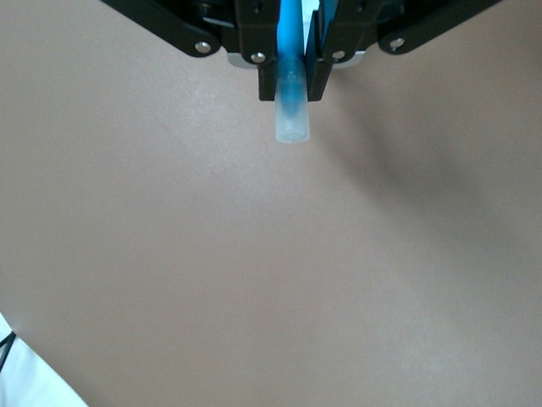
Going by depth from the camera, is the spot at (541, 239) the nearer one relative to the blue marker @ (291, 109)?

no

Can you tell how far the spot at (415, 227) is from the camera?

336 millimeters

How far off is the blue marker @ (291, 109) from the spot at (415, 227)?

248 millimeters

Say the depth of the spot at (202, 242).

364 millimeters

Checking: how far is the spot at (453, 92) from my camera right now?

320 millimeters

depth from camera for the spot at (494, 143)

320 millimeters

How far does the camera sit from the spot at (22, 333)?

402 millimeters

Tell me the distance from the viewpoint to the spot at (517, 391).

340 millimeters

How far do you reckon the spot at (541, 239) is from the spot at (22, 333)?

595 millimeters

